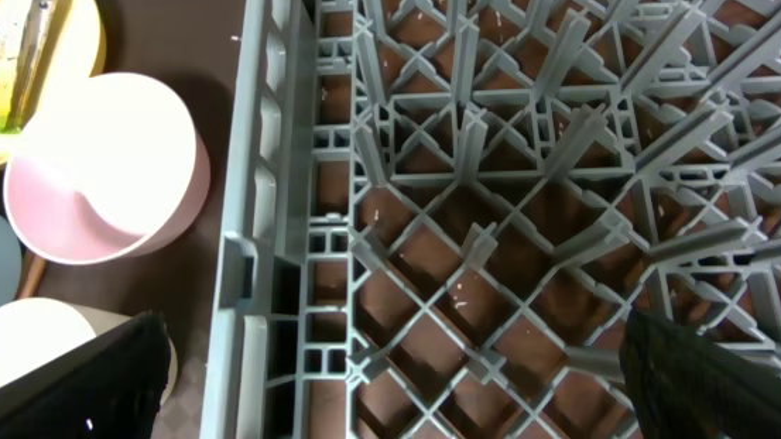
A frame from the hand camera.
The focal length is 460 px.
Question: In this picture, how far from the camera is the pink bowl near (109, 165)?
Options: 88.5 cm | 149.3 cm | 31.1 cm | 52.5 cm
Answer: 31.1 cm

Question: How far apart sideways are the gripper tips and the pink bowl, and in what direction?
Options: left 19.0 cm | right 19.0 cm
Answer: left 19.0 cm

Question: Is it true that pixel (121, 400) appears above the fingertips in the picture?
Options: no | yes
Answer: no

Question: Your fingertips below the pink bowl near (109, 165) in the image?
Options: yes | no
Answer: yes

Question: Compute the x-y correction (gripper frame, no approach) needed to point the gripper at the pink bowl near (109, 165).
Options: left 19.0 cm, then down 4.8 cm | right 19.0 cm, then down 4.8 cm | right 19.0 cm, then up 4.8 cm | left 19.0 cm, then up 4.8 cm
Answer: left 19.0 cm, then down 4.8 cm

